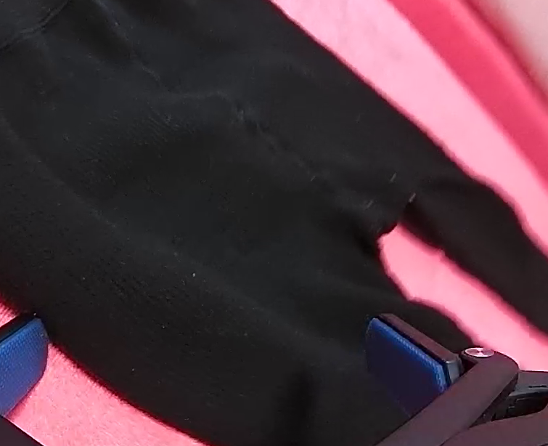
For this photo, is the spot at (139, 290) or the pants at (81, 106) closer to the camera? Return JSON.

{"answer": "spot at (139, 290)"}

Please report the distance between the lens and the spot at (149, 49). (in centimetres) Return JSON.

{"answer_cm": 25.1}

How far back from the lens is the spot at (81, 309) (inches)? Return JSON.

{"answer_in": 6.0}

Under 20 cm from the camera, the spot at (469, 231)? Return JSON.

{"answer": false}

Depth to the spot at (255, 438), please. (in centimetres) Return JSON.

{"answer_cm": 17.9}

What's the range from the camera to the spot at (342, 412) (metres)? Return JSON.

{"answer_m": 0.204}

